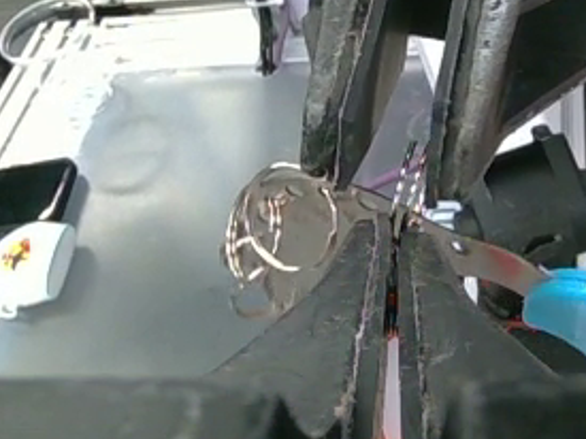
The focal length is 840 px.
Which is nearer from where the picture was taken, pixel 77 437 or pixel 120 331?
pixel 77 437

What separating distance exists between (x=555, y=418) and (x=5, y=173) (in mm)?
801

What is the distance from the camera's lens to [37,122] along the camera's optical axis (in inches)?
33.45

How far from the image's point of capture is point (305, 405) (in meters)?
0.074

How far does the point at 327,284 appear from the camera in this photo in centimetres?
11.3

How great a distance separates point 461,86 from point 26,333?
0.616 metres

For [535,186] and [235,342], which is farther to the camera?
[235,342]

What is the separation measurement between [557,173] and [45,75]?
602mm

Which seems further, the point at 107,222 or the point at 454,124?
the point at 107,222

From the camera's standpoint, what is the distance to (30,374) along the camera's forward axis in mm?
666

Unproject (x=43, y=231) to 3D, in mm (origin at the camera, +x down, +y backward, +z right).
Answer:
(8, -713, -200)

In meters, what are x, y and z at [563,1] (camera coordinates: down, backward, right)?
(-0.049, -0.177, 0.060)

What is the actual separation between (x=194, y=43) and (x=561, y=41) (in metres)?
0.717

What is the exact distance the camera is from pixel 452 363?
85mm

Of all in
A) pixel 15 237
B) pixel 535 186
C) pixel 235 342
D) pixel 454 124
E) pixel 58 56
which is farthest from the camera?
pixel 58 56

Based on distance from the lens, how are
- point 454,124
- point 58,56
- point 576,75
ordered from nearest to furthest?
point 454,124 → point 576,75 → point 58,56

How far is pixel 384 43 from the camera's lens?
5.77 inches

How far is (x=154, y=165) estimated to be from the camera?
770 mm

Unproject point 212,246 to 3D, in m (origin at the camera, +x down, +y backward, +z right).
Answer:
(0.020, -0.693, -0.063)

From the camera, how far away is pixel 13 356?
681 mm

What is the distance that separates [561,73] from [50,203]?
0.623 meters

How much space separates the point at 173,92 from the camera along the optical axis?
0.826 metres

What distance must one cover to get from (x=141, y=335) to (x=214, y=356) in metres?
0.065
